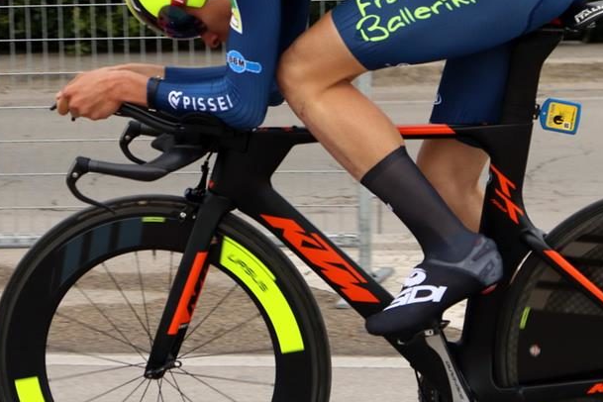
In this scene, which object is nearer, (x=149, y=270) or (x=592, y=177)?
(x=149, y=270)

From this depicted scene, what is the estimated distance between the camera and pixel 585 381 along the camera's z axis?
384 centimetres

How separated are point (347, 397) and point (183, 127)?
163 centimetres

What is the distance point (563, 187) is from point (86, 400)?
5.07 meters

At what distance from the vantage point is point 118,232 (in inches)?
154

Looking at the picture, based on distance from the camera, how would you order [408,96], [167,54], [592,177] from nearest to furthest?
[167,54]
[592,177]
[408,96]

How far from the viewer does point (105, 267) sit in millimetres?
4038

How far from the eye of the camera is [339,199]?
21.8 feet

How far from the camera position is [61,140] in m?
6.87

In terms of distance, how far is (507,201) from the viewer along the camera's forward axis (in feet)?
12.5

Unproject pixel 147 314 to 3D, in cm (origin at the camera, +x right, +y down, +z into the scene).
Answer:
(-38, 28, 424)

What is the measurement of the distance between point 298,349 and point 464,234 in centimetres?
48

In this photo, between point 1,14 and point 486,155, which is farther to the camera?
point 1,14

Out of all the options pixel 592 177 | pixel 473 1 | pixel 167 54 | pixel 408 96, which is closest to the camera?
pixel 473 1

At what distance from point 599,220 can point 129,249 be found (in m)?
1.08

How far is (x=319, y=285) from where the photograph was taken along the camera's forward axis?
658 centimetres

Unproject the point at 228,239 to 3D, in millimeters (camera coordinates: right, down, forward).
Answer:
(-168, 88, 3892)

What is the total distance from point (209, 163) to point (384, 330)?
0.61m

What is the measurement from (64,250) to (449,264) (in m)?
0.89

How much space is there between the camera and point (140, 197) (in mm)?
3924

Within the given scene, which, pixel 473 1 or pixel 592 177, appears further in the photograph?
pixel 592 177

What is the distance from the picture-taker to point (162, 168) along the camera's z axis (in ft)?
12.3

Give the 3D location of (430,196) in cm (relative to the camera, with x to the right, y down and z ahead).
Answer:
(29, -1, 373)
